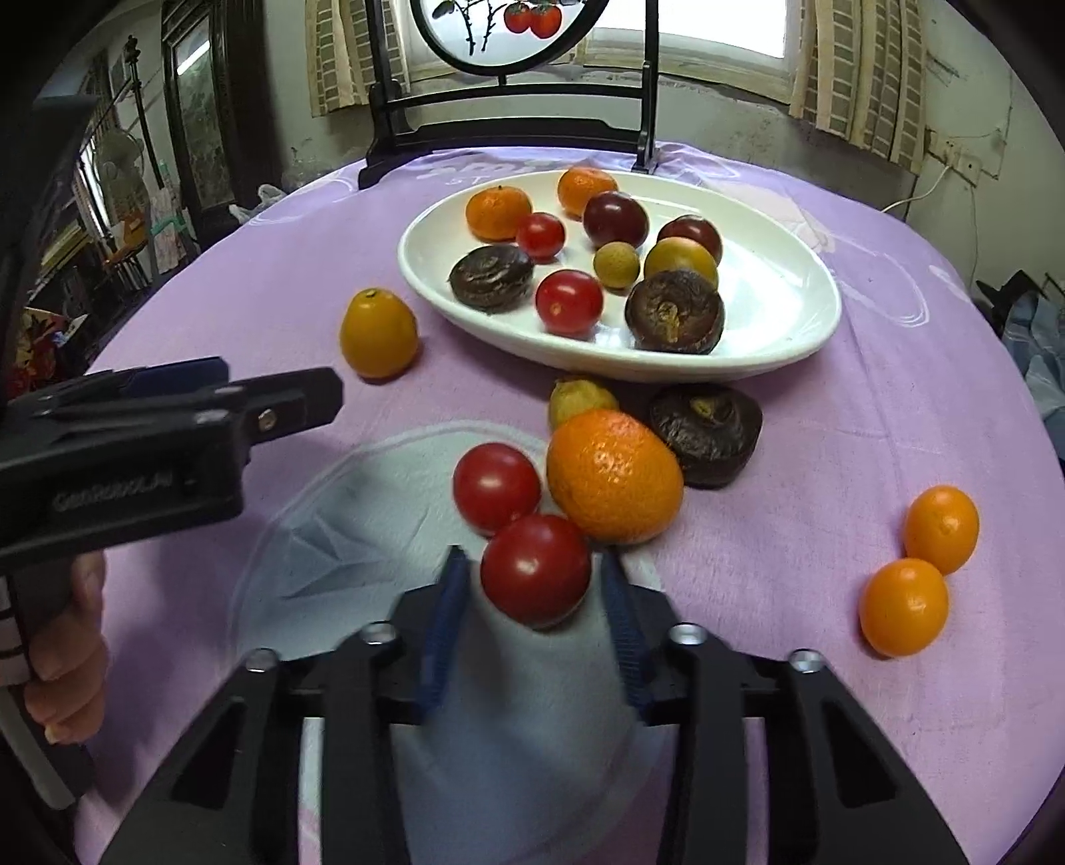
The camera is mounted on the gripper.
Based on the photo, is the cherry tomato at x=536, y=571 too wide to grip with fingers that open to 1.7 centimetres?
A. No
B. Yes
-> B
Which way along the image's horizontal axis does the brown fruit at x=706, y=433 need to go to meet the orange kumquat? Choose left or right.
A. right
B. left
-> B
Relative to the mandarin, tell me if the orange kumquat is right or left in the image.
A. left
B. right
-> A
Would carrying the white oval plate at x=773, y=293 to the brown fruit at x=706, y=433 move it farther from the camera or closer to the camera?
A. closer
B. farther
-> A
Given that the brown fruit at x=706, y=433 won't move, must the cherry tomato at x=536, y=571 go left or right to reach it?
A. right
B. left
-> A
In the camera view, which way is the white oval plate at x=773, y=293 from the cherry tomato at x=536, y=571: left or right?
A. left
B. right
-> B
